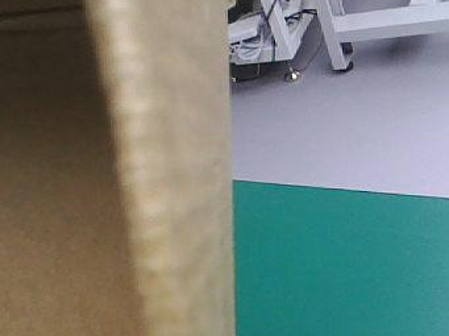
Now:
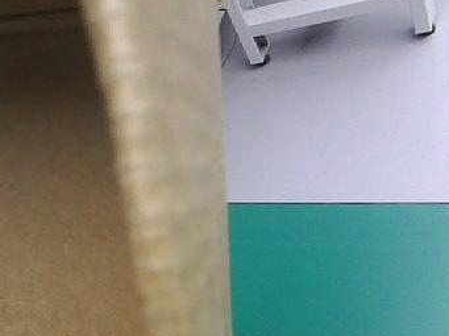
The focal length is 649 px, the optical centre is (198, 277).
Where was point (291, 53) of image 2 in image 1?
[376, 62]
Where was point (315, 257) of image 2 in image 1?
[412, 244]
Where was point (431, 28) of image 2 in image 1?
out of view
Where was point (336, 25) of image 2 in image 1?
[423, 40]
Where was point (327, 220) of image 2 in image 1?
[426, 212]
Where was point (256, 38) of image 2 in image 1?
[342, 44]
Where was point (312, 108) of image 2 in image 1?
[392, 118]
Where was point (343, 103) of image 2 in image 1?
[423, 116]
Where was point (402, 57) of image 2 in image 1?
out of view
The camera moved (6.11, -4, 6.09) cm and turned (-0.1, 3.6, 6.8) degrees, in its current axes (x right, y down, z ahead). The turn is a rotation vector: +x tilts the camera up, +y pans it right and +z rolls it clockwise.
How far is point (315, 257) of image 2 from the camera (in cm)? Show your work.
In image 1: (412, 244)
Lens distortion: small
Corrected for the turn = (412, 244) rotated by (0.1, -3.6, -6.8) degrees = (362, 221)
Shift in x = 362 - 315 = 47 px
Pixels from centre = 362 - 198 = 164 px
Depth = (focal length × move right - pixels from centre × move ahead) / shift = (649 × 6.11 - 164 × 6.09) / 47 = (3965.39 - 998.76) / 47 = 2966.63 / 47 = 63.1 cm
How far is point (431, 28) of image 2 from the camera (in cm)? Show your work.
In image 1: out of view, so can't triangulate
Depth ≈ 209.4 cm
